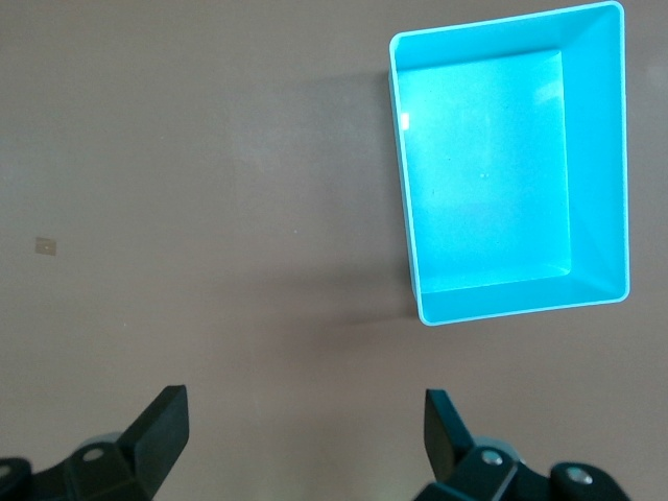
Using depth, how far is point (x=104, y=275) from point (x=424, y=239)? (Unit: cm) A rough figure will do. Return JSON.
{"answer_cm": 45}
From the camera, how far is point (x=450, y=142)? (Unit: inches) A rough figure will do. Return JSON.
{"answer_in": 21}
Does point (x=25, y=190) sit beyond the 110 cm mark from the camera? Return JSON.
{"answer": false}
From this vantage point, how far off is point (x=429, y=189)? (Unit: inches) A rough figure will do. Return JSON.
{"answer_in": 21}
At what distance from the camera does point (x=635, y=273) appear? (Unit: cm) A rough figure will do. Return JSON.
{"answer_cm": 55}
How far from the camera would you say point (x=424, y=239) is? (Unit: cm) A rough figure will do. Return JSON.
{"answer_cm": 55}
